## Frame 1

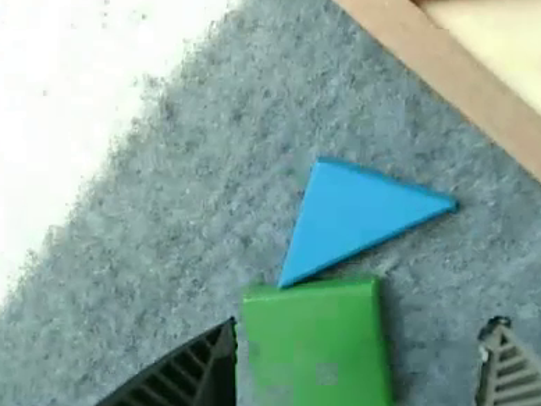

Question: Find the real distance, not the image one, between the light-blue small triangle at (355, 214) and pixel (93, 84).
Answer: 0.08 meters

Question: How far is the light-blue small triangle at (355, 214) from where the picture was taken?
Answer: 0.15 meters

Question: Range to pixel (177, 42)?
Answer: 0.16 meters

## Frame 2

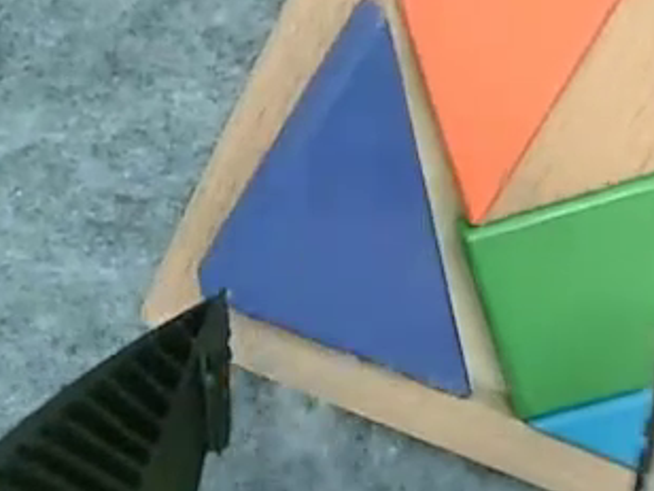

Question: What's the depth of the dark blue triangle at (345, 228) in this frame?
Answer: 0.14 meters

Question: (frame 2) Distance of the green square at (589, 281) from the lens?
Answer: 0.14 meters

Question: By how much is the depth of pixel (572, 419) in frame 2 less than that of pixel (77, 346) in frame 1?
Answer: 0.03 meters

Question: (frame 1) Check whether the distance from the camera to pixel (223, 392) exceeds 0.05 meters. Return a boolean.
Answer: True

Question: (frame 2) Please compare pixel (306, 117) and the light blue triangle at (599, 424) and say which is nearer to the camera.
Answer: Pixel (306, 117)

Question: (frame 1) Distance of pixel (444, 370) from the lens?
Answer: 0.16 meters

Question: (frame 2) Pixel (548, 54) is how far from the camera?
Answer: 0.13 meters

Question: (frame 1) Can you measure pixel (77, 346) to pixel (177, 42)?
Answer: 0.09 meters

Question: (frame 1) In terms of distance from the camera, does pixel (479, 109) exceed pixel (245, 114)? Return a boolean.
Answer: False

